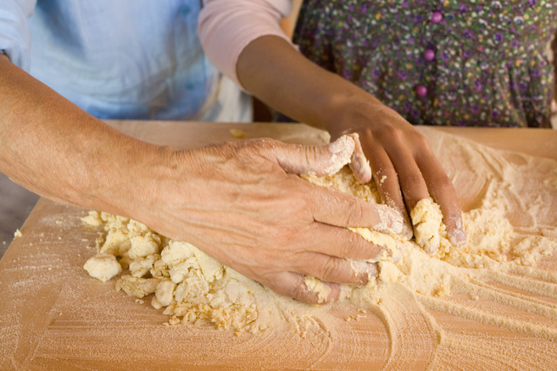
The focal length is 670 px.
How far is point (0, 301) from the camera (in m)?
0.45
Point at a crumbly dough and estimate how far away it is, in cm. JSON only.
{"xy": [242, 296], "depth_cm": 45.6}
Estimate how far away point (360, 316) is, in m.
0.45
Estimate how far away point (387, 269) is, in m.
0.46
